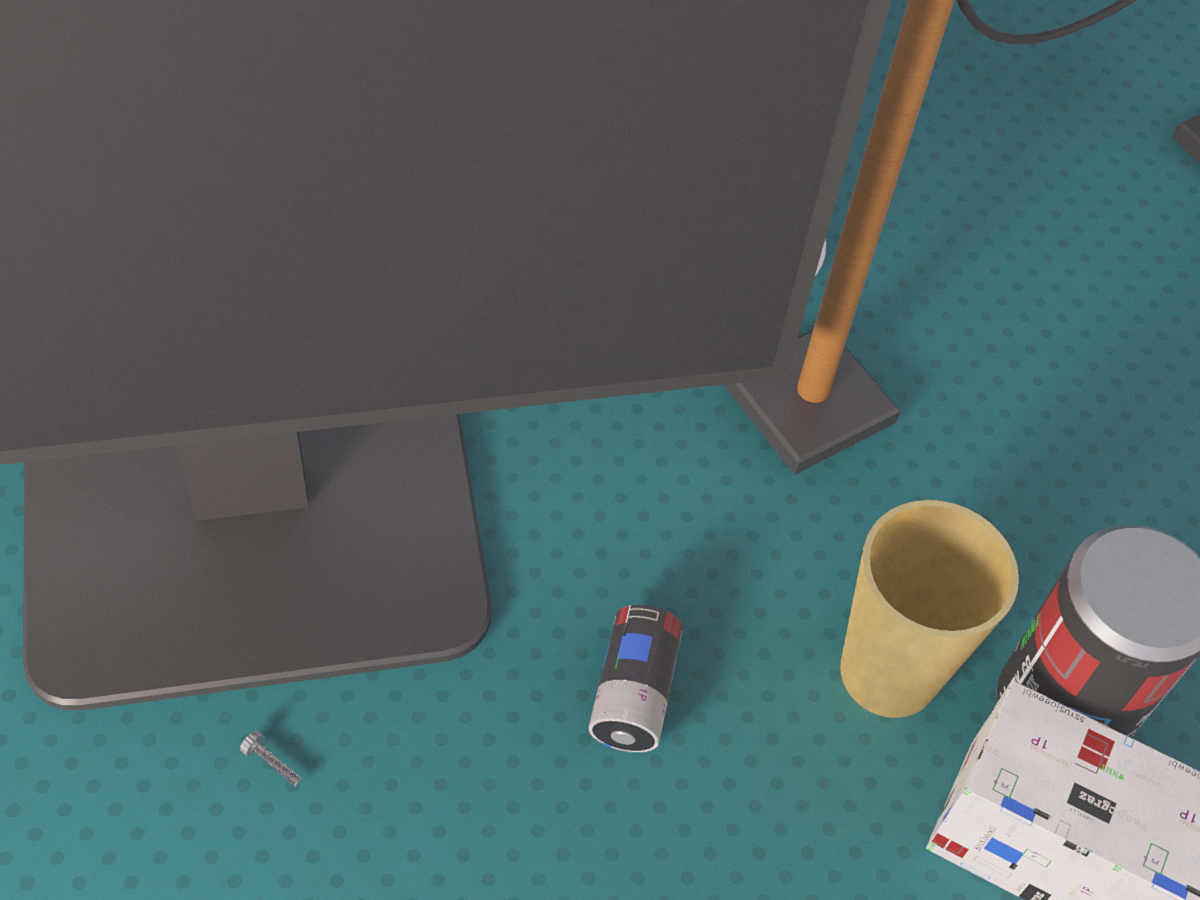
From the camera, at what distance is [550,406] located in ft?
2.882

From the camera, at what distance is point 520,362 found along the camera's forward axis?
73.6 cm

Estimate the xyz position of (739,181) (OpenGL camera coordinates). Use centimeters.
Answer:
(5.6, 10.8, -66.1)

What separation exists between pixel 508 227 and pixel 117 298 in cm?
15.7

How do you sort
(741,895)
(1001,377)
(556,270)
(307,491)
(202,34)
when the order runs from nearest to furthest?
(202,34)
(556,270)
(741,895)
(307,491)
(1001,377)

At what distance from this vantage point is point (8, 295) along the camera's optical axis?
25.12 inches

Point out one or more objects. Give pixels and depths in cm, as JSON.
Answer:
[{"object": "monitor", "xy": [367, 284], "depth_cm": 67.2}, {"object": "cup", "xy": [930, 588], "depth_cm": 78.0}]

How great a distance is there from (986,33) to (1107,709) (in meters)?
0.298

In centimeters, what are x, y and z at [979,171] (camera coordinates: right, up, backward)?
(22.9, 16.8, -99.6)

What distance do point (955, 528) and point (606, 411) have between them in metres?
0.215

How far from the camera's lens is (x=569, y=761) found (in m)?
0.768

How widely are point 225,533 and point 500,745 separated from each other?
0.173 metres

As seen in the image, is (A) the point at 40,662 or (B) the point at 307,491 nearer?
(A) the point at 40,662

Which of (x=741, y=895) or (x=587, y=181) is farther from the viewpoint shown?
(x=741, y=895)

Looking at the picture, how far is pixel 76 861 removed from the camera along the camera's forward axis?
2.382ft

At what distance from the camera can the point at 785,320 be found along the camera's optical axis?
74.7 centimetres

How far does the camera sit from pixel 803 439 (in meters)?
0.860

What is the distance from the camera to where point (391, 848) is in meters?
0.739
